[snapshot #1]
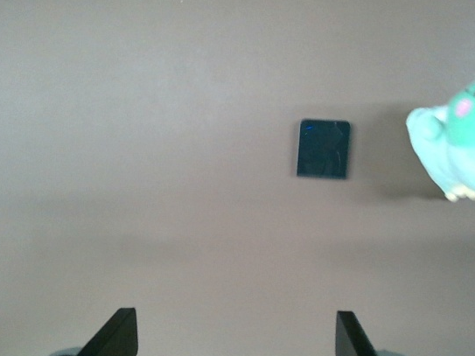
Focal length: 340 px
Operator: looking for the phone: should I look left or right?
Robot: right
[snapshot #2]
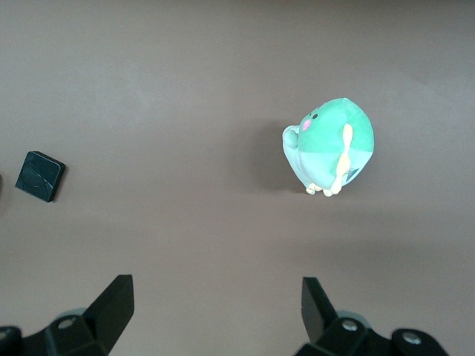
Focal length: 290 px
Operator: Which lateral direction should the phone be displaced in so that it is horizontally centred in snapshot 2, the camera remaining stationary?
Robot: right
